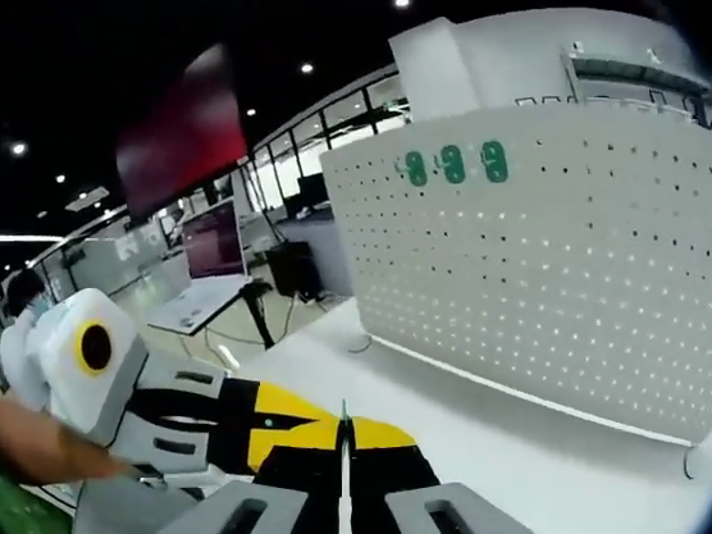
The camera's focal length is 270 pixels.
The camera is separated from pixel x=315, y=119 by 4.36 m.
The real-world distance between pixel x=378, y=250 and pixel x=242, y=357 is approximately 2.03 m.
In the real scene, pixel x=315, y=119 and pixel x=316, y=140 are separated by 0.40 m, point to point.
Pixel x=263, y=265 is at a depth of 4.39 m.
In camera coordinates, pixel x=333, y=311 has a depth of 0.69 m.
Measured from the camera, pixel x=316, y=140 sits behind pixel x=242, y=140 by 4.03 m.
